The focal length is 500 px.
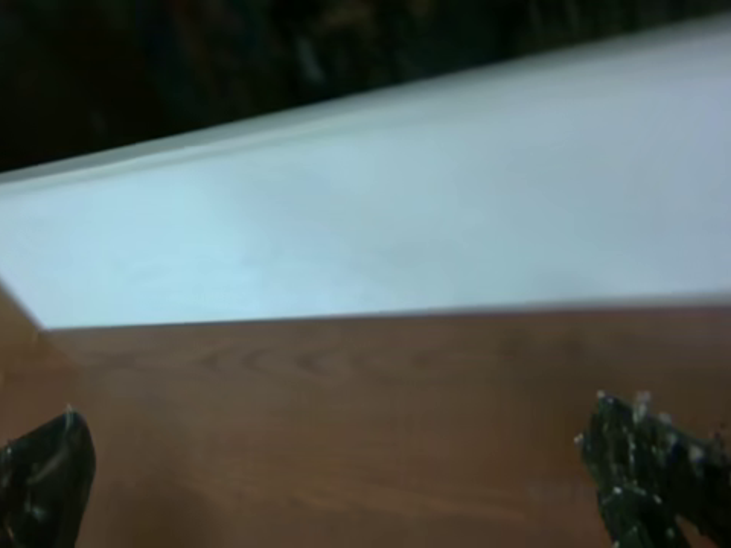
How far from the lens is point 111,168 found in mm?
796

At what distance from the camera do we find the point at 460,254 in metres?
0.79

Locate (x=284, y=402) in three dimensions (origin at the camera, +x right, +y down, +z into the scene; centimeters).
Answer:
(-13.4, 21.1, 80.2)

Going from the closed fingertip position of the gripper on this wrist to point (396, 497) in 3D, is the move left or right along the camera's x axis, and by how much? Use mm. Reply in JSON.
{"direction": "right", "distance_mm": 47}

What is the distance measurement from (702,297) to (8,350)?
1.34 meters

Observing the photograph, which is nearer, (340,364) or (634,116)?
(634,116)

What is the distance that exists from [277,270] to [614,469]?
2.662ft

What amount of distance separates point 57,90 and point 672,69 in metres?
0.92

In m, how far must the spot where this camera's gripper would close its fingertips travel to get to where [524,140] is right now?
0.64

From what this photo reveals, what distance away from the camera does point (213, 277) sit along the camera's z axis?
36.01 inches

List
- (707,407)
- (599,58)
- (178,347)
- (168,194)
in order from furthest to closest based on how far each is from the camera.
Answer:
(178,347) > (168,194) > (707,407) > (599,58)

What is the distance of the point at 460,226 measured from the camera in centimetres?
75.4

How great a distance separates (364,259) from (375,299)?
88mm

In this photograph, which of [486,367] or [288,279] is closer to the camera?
[486,367]

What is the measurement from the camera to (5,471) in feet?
0.22

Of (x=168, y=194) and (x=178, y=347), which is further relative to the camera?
(x=178, y=347)

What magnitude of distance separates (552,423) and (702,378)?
205 mm

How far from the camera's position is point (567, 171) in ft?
2.21

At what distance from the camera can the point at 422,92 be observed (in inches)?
25.61

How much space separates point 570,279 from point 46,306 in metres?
1.08

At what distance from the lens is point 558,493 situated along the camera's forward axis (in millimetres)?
608

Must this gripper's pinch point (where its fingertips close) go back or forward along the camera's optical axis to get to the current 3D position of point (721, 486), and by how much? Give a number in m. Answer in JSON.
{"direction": "back", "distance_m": 0.025}

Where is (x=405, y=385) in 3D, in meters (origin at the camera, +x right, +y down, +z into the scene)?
(0.061, 0.174, 0.775)

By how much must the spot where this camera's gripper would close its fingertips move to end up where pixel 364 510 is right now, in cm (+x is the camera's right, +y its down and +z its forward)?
(0.6, 27.1, 54.4)

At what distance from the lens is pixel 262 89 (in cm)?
74.3

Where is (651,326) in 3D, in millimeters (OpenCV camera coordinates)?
(419, 78, 762)

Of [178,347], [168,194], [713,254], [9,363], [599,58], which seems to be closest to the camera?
[599,58]
